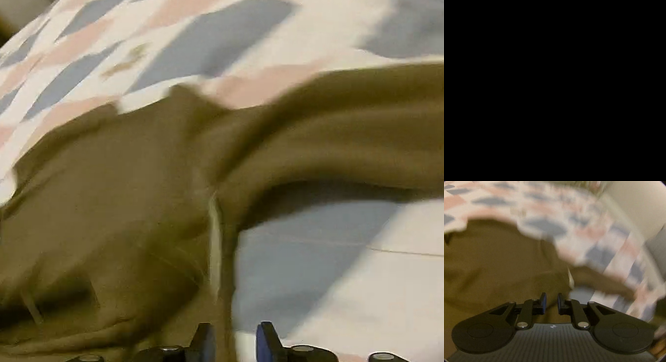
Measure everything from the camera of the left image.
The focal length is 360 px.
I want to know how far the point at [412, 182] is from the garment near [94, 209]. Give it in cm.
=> ~27.5 cm
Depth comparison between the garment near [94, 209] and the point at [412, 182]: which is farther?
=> the garment near [94, 209]
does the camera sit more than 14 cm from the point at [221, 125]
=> yep
